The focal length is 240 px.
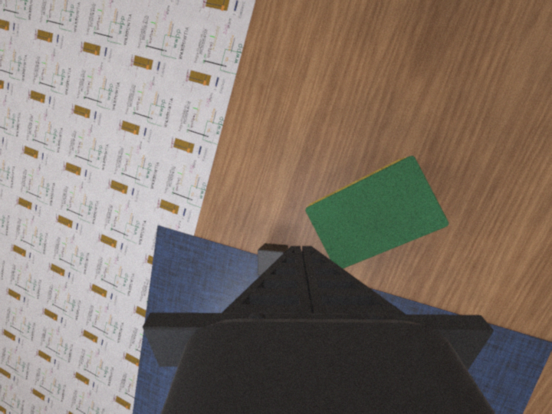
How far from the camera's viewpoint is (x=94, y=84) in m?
1.061

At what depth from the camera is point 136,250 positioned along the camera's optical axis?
1112 millimetres

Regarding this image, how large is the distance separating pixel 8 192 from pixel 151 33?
1145 millimetres

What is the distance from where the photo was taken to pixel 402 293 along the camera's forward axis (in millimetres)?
250

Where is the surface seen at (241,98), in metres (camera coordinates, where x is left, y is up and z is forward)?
(0.039, 0.122, 0.266)

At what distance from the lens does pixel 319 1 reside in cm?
23.7

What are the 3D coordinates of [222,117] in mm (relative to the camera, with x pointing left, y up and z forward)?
(212, 355, 942)

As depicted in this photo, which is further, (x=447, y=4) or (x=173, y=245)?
(x=173, y=245)

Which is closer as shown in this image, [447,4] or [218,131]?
[447,4]

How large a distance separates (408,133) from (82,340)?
5.683ft

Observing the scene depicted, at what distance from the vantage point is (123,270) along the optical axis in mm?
1142

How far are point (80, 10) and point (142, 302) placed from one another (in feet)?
4.391

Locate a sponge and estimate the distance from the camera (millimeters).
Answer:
[376,213], 210 millimeters

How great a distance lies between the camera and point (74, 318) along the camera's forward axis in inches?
49.34

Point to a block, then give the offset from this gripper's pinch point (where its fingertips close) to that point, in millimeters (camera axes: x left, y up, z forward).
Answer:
(269,255), offset (19, -29, 129)

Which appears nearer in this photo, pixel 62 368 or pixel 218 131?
pixel 218 131

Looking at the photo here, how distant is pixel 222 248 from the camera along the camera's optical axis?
11.45 inches

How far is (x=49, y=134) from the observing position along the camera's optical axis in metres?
1.152

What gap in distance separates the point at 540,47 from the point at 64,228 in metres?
1.656
